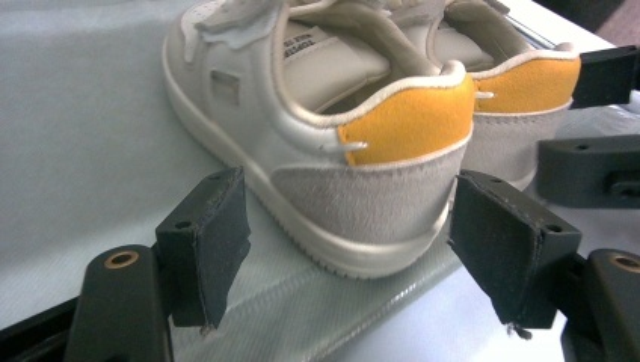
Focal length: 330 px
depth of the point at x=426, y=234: 0.100 m
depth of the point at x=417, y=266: 0.125 m
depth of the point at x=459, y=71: 0.084 m
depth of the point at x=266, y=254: 0.119 m
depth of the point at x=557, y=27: 0.315 m
